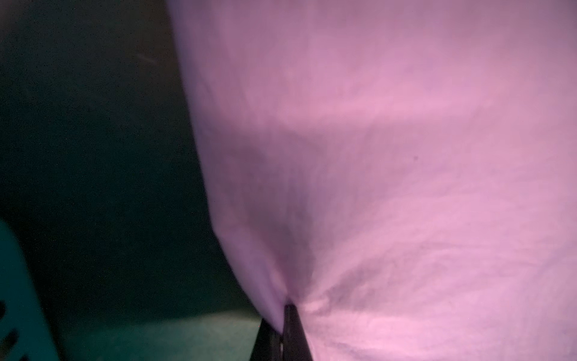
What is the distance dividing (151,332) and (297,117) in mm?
113

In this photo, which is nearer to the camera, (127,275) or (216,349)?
(127,275)

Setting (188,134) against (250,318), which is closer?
(188,134)

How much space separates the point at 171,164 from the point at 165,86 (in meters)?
0.024

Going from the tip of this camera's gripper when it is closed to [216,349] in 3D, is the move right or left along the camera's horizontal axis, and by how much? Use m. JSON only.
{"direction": "left", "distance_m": 0.036}

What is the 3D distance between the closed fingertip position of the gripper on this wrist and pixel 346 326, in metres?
0.036

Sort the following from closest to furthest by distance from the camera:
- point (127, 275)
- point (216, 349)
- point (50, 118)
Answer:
point (50, 118) → point (127, 275) → point (216, 349)

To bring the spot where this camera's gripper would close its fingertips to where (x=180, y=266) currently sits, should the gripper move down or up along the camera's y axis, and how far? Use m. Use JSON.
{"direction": "up", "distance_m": 0.019}

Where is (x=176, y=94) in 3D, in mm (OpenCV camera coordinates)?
(-35, -28, 65)

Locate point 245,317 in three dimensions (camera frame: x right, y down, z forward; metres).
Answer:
(-0.020, 0.059, 0.098)

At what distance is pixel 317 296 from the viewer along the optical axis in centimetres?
9.7

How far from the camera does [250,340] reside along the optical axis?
103mm

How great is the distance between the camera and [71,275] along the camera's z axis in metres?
0.081

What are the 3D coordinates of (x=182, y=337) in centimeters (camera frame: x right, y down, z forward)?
(-5.0, 6.8, 9.8)

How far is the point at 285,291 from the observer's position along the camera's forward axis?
94 millimetres

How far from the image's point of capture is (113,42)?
58 millimetres

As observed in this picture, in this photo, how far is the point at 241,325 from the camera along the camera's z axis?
0.327ft

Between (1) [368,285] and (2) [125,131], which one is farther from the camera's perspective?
(1) [368,285]

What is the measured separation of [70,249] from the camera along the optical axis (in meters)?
0.077

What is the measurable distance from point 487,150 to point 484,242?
0.112 feet

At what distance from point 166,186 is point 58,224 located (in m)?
0.041

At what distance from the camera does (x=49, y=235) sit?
0.243 feet

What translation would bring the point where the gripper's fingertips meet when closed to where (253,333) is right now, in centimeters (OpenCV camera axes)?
(-1.7, 1.9, 0.7)

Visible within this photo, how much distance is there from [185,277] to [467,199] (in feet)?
0.371

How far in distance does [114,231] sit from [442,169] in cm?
12.0

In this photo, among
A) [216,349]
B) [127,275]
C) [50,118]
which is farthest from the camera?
[216,349]

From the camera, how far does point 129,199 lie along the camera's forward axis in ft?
0.242
